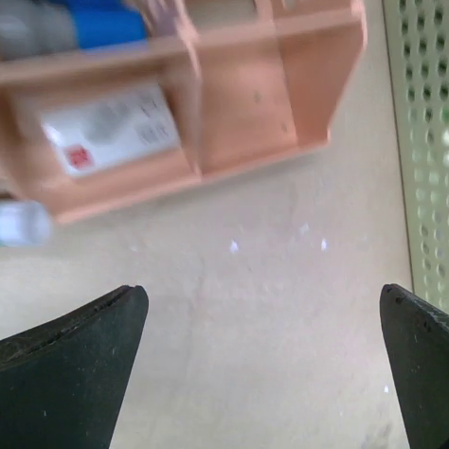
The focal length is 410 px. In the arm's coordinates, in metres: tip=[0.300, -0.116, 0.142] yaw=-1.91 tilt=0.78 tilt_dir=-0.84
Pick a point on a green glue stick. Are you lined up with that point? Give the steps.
Green glue stick: pixel (11, 224)
Where the gripper would land if lowered straight down: (182, 230)
Error right in the image: about -0.085 m
Error up in the image: about 0.019 m
Image right, in the arm's axes = (cos(yaw), sin(yaw)) = (cos(-1.91), sin(-1.91)) = (-0.333, -0.943)
Image up, in the arm's axes = (-sin(yaw), cos(yaw)) = (0.943, -0.333)
Move = error right * image right + error up * image up = -0.085 * (-0.333, -0.943) + 0.019 * (0.943, -0.333) = (0.046, 0.074) m
Goal = tip + move = (0.300, -0.116) + (0.046, 0.074) = (0.346, -0.042) m
Length of the move = sqrt(0.046^2 + 0.074^2) = 0.087 m
Lined up (within 0.02 m)? 0.087 >= 0.02, so no
